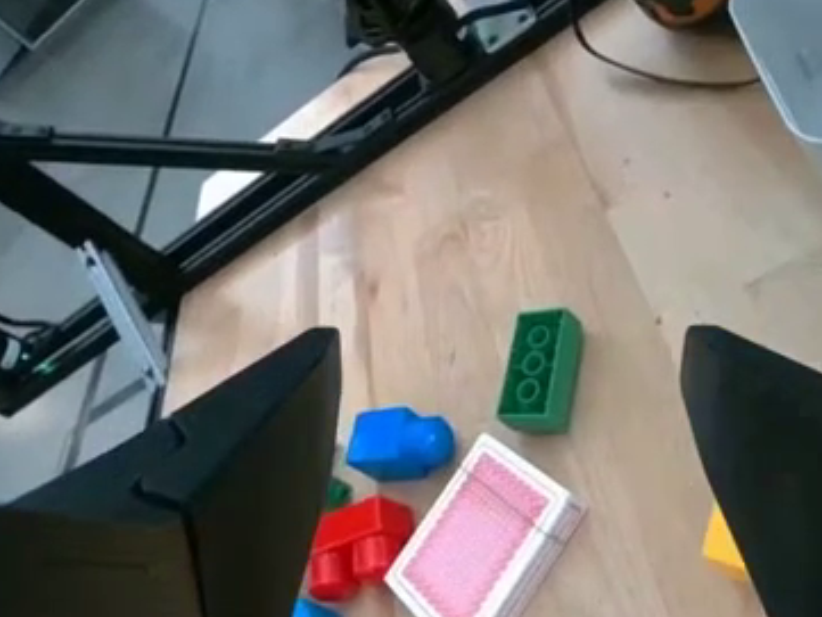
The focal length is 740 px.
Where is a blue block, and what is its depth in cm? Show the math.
Position in the image: (401, 442)
Endpoints: (350, 447), (454, 438)
Span in pixels = √((454 − 350)² + (447 − 438)²) = 104 px
Physical span ≈ 6.2 cm
Depth = focal length × physical span / span in pixels = 740 × 6.2 / 104 = 44.1 cm
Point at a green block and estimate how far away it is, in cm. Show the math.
Position in the image: (543, 360)
Endpoints: (530, 431), (552, 310)
Span in pixels = √((552 − 530)² + (431 − 310)²) = 123 px
Physical span ≈ 6.8 cm
Depth = focal length × physical span / span in pixels = 740 × 6.8 / 123 = 40.9 cm
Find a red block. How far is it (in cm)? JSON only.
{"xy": [360, 533], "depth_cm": 38.6}
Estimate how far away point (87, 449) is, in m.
2.319
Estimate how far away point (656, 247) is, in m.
0.418
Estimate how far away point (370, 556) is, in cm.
38.0
